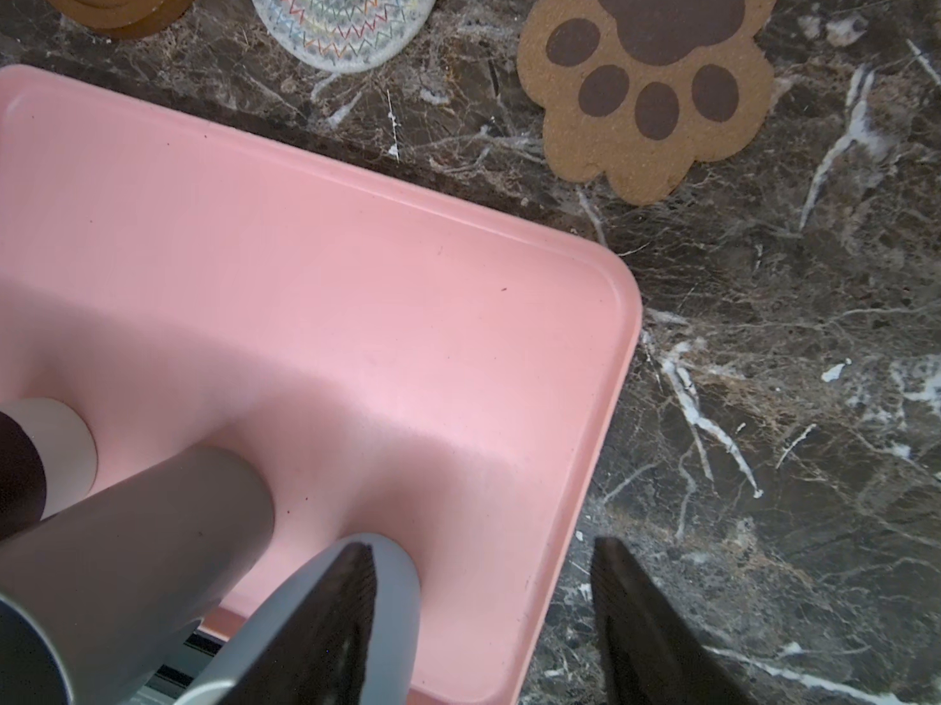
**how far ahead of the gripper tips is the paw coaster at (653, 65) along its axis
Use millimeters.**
167 mm

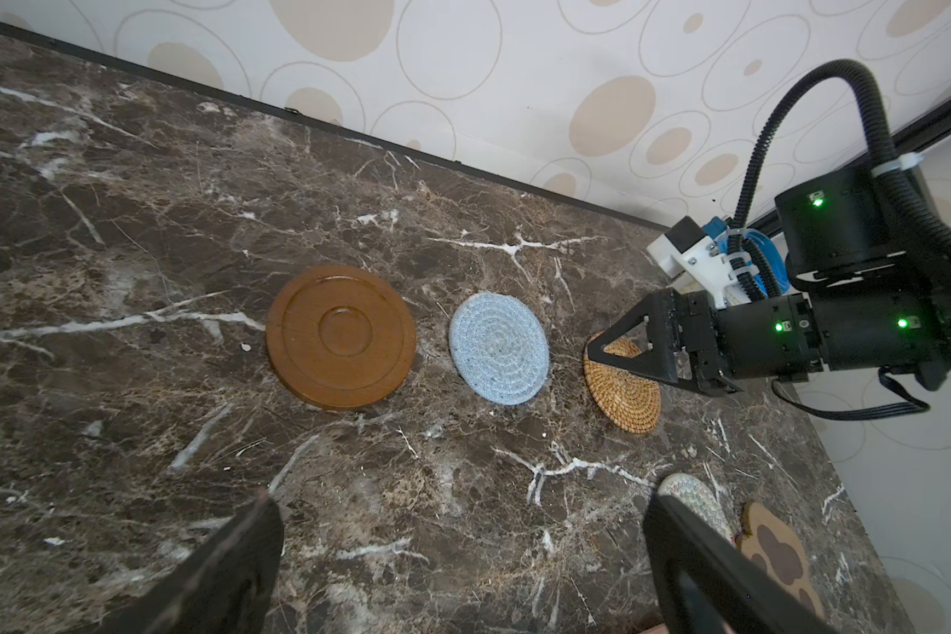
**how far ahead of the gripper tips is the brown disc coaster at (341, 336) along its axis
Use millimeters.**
179 mm

